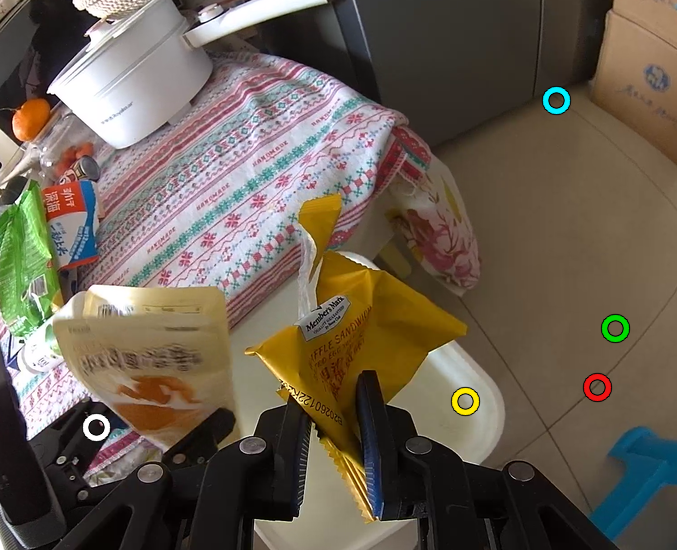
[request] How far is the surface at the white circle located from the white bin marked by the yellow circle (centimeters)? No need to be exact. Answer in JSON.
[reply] {"value_cm": 29}
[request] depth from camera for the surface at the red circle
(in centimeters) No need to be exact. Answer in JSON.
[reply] {"value_cm": 40}
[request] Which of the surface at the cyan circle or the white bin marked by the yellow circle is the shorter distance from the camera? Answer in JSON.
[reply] {"value": "white bin marked by the yellow circle"}
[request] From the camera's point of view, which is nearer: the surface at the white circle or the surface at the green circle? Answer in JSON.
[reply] {"value": "surface at the white circle"}
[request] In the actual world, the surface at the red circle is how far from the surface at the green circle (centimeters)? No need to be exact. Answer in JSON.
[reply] {"value_cm": 11}
